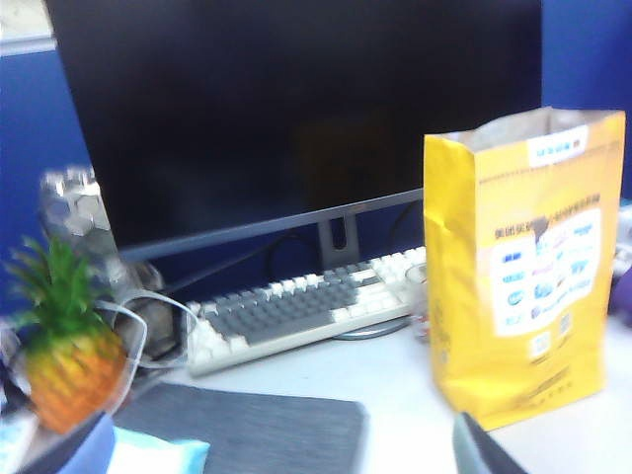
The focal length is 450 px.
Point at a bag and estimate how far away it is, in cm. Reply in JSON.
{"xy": [523, 257], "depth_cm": 36.9}
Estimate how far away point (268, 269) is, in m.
0.785
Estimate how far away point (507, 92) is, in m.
0.645
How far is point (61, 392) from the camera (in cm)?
48.1
